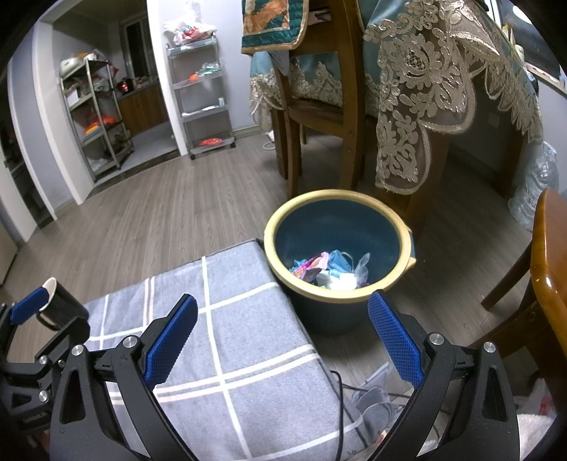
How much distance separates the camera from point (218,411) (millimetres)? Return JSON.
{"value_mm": 204}
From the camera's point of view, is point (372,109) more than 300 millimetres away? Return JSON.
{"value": true}
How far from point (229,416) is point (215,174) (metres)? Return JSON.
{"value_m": 1.165}
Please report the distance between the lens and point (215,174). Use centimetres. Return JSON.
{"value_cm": 116.2}
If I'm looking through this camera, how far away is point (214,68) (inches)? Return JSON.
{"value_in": 40.9}
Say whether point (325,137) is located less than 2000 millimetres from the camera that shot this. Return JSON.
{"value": true}
